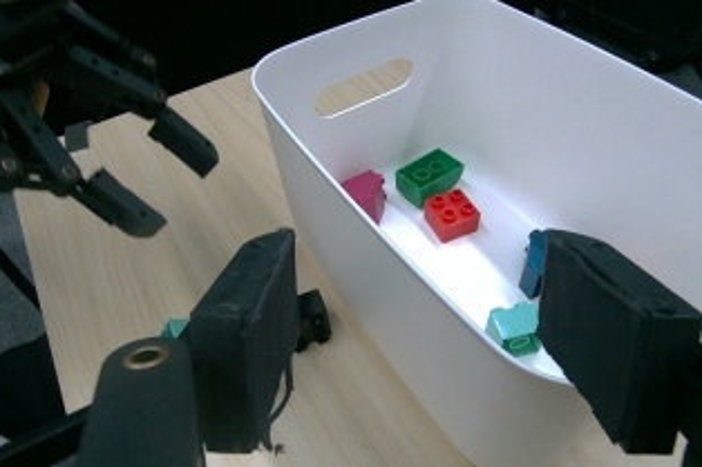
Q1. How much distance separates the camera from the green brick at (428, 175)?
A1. 39.3 centimeters.

